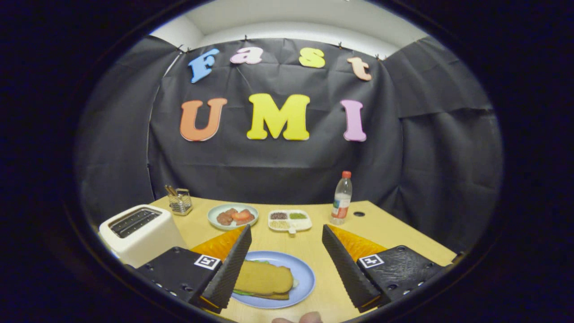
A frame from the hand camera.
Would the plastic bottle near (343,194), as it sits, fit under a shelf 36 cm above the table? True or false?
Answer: true
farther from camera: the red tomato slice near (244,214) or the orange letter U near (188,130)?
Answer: the orange letter U
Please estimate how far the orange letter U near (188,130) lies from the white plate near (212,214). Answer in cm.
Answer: 62 cm
